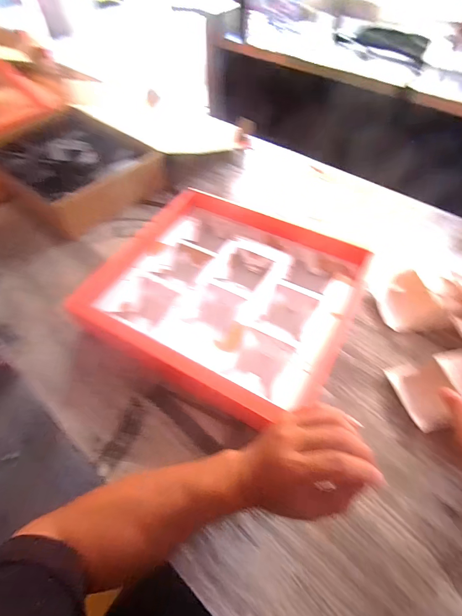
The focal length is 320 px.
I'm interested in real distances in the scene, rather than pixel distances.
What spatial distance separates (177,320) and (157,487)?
0.789 ft

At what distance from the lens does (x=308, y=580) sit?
0.339m

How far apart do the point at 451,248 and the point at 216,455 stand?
61.5cm

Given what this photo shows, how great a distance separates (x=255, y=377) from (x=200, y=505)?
0.190 m

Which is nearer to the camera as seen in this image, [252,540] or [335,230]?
[252,540]

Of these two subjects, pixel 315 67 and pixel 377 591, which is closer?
pixel 377 591

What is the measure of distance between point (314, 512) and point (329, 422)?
78 mm

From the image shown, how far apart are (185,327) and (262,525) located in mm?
280

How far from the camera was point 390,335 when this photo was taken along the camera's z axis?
1.688 feet

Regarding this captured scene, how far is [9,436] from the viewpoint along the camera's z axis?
3.526ft

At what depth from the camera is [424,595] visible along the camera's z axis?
0.331 m

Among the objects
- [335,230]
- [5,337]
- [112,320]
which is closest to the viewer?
[112,320]

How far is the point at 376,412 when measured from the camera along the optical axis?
0.445 meters

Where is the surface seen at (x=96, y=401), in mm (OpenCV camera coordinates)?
(-194, 135, 461)

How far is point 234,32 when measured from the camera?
3.749 ft

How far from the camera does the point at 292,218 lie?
2.620 feet

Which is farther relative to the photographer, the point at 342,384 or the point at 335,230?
the point at 335,230

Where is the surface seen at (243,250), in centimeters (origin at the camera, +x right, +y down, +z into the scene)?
(2.4, -10.5, 58.0)

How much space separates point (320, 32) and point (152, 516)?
145.7 cm

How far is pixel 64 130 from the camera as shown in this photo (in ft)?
2.593

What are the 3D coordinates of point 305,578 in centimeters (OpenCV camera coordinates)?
(8.0, 28.7, 34.0)

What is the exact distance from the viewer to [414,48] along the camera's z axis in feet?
3.379

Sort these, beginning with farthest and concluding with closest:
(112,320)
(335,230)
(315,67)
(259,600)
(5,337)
(315,67)
(335,230)
(5,337)
(112,320)
(259,600)
